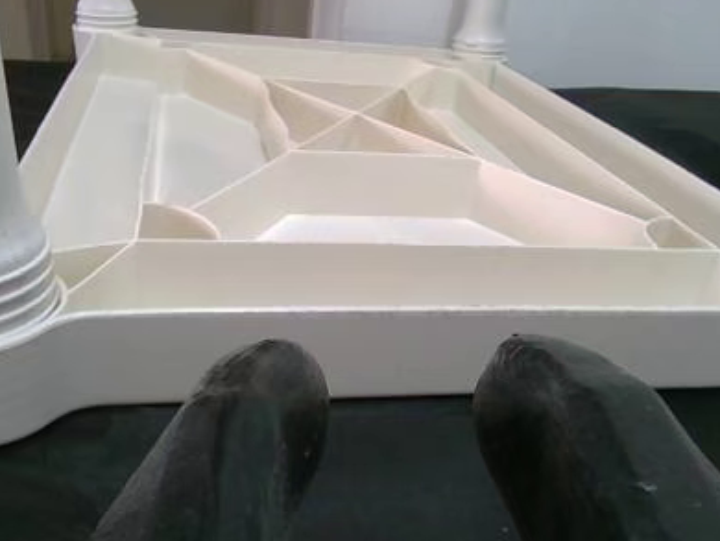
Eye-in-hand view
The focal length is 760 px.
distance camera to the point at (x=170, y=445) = 71 mm.
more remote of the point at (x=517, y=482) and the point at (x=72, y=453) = The point at (x=72, y=453).
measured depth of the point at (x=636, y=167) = 433 mm.
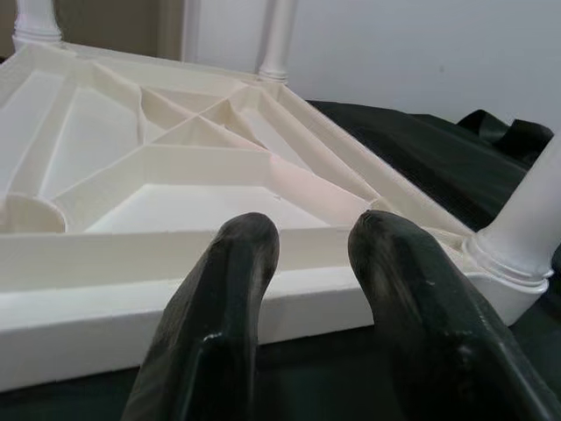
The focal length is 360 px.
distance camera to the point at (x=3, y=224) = 156 mm.
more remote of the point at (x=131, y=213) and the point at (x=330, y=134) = The point at (x=330, y=134).
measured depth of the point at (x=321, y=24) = 575 mm.
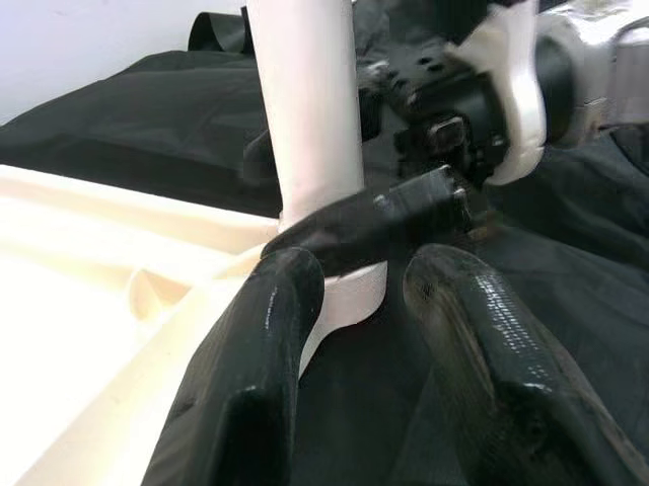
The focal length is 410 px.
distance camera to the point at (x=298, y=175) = 156 mm.
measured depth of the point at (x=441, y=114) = 151 mm.
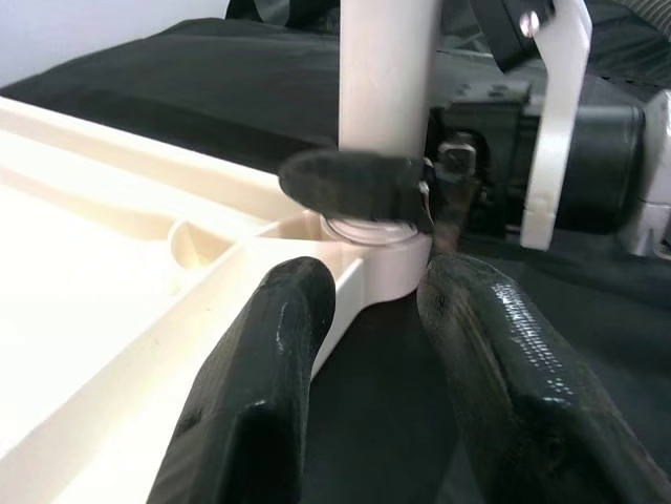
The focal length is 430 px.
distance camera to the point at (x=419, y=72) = 141 mm.
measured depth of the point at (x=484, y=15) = 124 mm.
